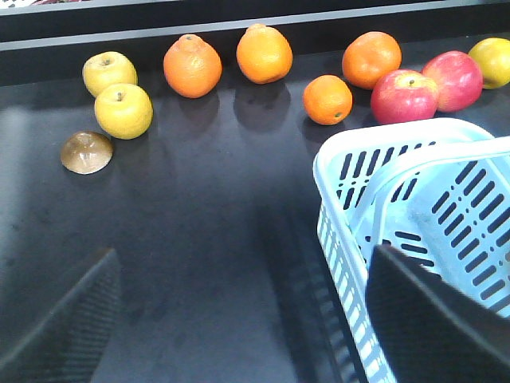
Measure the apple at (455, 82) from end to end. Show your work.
Physical size ≈ 8.9 cm
Edge pixels: (443, 53), (466, 106)
Size in pixels = sqrt((466 - 443)^2 + (106 - 53)^2) = 58 px
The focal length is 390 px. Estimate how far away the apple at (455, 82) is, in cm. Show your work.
Depth = focal length * physical size / size in pixels = 390 * 8.9 / 58 = 59.8 cm
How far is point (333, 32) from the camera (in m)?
0.73
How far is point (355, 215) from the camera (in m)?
0.34
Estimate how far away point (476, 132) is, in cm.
42.3
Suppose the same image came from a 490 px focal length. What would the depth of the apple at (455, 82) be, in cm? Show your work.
Depth = focal length * physical size / size in pixels = 490 * 8.9 / 58 = 75.2 cm
